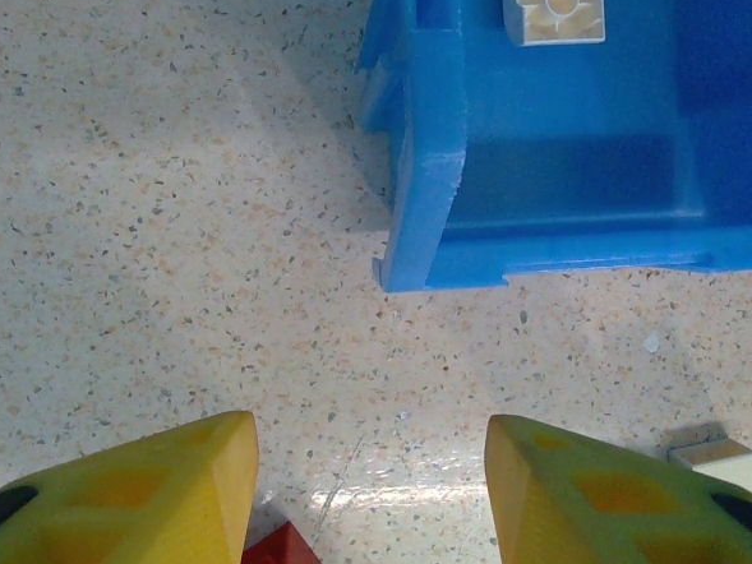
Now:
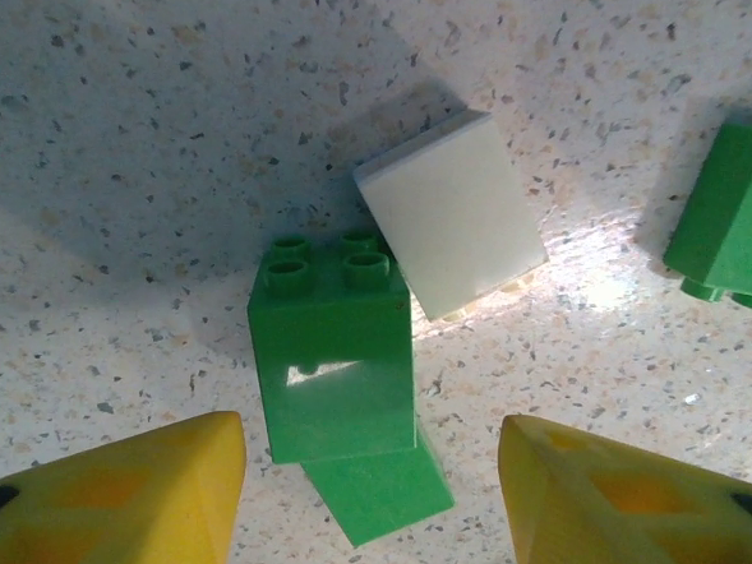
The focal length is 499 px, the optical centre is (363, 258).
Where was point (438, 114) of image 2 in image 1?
[713, 435]
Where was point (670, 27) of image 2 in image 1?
out of view
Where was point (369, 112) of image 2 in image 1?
[684, 426]
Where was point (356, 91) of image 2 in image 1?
[682, 415]
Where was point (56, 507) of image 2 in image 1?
on the gripper
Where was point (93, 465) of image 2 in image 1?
on the gripper
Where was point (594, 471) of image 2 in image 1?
on the gripper
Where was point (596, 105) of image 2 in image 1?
out of view
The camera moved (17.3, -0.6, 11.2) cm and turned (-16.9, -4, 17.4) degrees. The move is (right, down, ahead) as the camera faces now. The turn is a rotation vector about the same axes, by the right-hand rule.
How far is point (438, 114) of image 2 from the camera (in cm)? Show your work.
In image 1: (713, 435)
Lens distortion: small
With the camera's turn undone = (713, 435) rotated by (16.9, 4, -17.4) degrees = (773, 170)
Parallax in x = 773 - 438 = 335 px
Pixels from centre = 773 - 363 = 410 px
Depth = (focal length * move right - pixels from centre * move ahead) / parallax = (499 * 17.3 - 410 * 11.2) / 335 = (8632.7 - 4592) / 335 = 4040.7 / 335 = 12.1 cm
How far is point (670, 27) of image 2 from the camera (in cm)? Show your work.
In image 1: out of view, so can't triangulate
Estimated depth ≈ 11.4 cm
